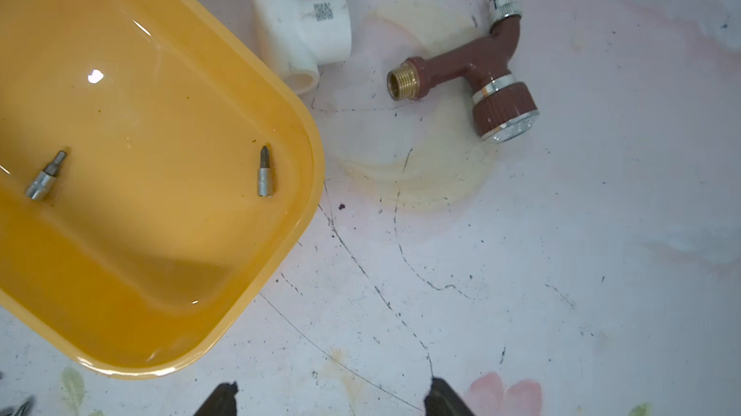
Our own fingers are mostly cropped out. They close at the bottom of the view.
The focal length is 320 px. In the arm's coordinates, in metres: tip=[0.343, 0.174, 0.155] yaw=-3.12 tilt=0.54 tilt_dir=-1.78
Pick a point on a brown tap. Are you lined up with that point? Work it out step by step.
Brown tap: pixel (506, 113)
Going straight down, the gripper lands at: (303, 303)
Error right in the picture ≈ 0.132 m
Error up in the picture ≈ 0.124 m
Picture right, in the arm's axes = (cos(yaw), sin(yaw)) = (cos(-3.12), sin(-3.12)) = (-1.000, -0.022)
Picture up, in the arm's axes = (-sin(yaw), cos(yaw)) = (0.022, -1.000)
Move = error right × picture right + error up × picture up = 0.132 × (-1.000, -0.022) + 0.124 × (0.022, -1.000) = (-0.129, -0.127) m
New position = tip + move = (0.343, 0.174) + (-0.129, -0.127) = (0.214, 0.047) m
Length of the move = √((-0.129)² + (-0.127)²) = 0.181 m
Lined up (within 0.02 m)? 0.181 ≥ 0.02, so no
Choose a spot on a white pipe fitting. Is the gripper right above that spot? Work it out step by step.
White pipe fitting: pixel (302, 27)
Going straight down, the gripper lands at: (303, 303)
Error right in the picture ≈ -0.005 m
Error up in the picture ≈ 0.165 m
Picture right, in the arm's axes = (cos(yaw), sin(yaw)) = (cos(-3.12), sin(-3.12)) = (-1.000, -0.022)
Picture up, in the arm's axes = (-sin(yaw), cos(yaw)) = (0.022, -1.000)
Move = error right × picture right + error up × picture up = -0.005 × (-1.000, -0.022) + 0.165 × (0.022, -1.000) = (0.009, -0.165) m
New position = tip + move = (0.343, 0.174) + (0.009, -0.165) = (0.352, 0.009) m
Length of the move = √(0.009² + (-0.165)²) = 0.165 m
Lined up (within 0.02 m)? 0.165 ≥ 0.02, so no
